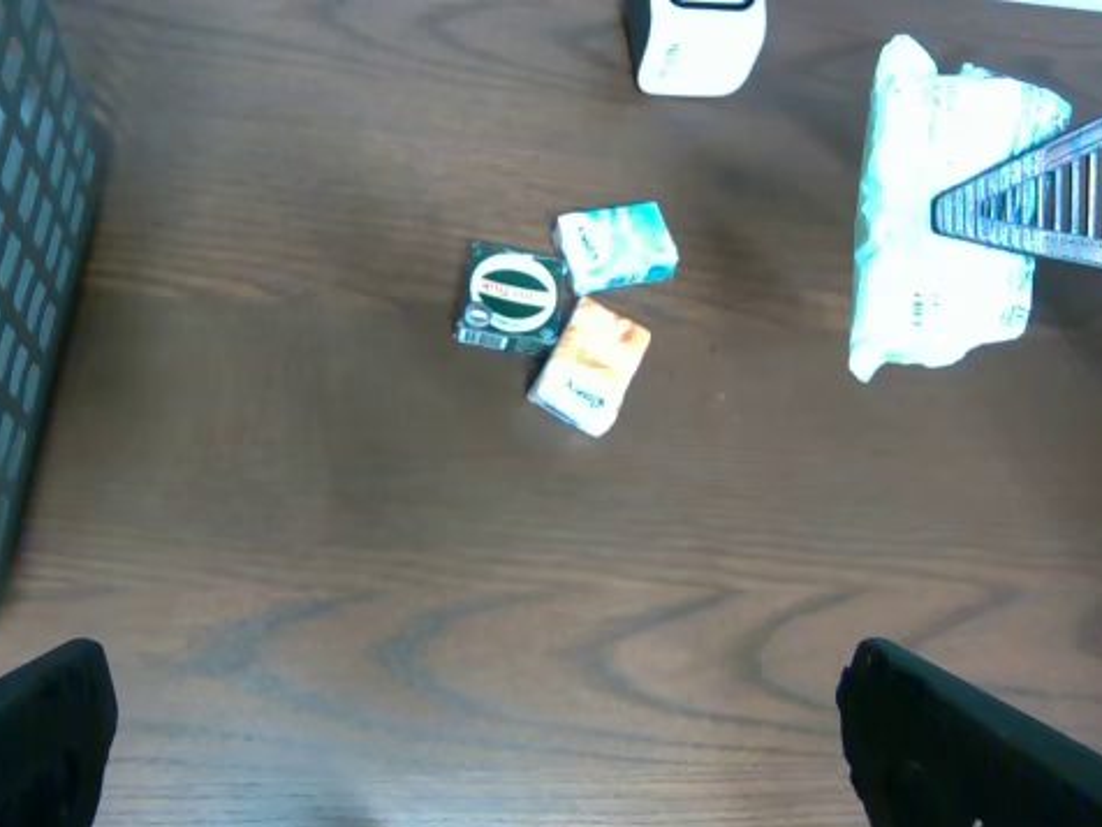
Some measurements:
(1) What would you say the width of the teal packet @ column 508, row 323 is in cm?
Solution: 6.0 centimeters
